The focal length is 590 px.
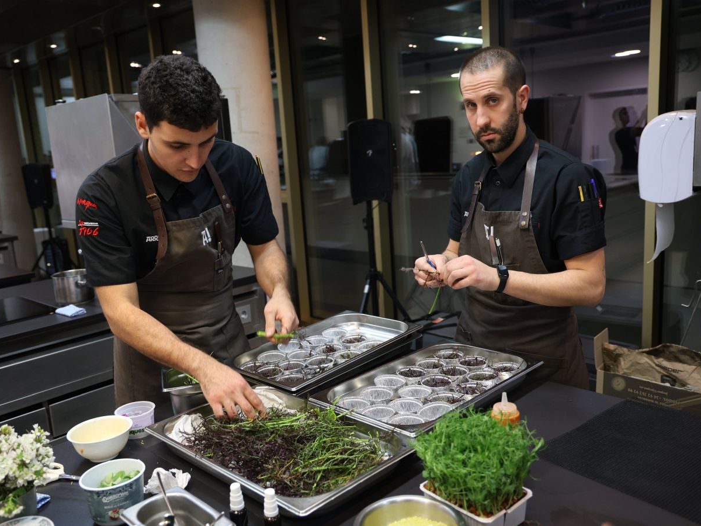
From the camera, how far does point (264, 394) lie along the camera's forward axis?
176 cm

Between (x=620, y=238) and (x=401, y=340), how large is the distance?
246 cm

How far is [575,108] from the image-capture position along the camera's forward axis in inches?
160

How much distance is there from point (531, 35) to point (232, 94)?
95.0 inches

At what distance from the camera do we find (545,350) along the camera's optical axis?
2.14 metres

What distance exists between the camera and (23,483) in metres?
1.16

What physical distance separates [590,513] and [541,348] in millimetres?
974

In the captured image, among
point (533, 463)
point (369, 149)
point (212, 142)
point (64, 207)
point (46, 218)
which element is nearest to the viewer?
point (533, 463)

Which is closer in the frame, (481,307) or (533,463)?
(533,463)

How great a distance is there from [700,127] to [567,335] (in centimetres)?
153

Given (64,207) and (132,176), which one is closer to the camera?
(132,176)

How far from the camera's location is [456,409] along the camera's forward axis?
1284mm

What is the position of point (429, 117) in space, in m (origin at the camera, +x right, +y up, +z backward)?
(0.65, 1.21, -4.89)

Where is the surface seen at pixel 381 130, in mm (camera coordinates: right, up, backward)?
(237, 1028, -4562)

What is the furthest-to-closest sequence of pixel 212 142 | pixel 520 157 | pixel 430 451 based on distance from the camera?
pixel 520 157, pixel 212 142, pixel 430 451

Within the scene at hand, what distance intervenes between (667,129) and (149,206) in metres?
2.58

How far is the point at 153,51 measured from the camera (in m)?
6.64

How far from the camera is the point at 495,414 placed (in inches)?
54.0

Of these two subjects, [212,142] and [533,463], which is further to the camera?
[212,142]

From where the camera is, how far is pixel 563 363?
2.15 m

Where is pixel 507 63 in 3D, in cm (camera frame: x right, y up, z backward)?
(54, 69, -204)

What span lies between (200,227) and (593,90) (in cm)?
303

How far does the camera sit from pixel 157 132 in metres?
1.73
